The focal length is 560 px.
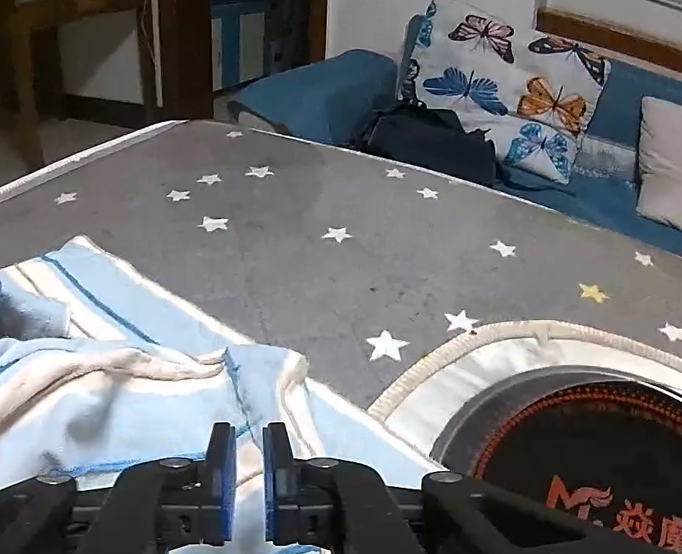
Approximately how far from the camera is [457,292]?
39.5 centimetres

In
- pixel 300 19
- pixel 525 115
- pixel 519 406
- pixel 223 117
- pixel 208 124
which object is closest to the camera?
pixel 519 406

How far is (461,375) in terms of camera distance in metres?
0.322

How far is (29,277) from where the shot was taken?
346 millimetres

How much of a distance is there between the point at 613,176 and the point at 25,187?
5.454 feet

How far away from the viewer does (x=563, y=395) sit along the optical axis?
0.317m

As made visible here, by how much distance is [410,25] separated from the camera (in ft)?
5.896

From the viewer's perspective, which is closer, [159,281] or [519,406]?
[519,406]

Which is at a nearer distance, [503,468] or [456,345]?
[503,468]

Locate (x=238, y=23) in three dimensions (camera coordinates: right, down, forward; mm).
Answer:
(-572, -1533, 3116)

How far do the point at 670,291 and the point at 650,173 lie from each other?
130.6cm

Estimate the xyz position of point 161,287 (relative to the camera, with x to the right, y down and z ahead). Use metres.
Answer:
(-0.117, 0.007, 0.357)

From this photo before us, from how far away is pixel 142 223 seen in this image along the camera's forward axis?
44.7 centimetres

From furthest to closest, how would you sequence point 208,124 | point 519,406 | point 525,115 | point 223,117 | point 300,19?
point 300,19, point 223,117, point 525,115, point 208,124, point 519,406

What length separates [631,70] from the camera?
1.525m

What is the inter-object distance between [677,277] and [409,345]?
11.65 inches

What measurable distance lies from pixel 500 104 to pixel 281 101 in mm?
682

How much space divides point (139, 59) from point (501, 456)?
270.9cm

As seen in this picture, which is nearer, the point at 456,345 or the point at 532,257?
the point at 456,345

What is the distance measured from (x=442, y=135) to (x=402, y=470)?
49.10 inches

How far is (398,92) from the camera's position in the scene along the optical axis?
5.727 ft

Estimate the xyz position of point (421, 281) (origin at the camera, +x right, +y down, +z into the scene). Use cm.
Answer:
(5.8, 0.3, 40.4)

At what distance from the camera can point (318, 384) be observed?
295mm
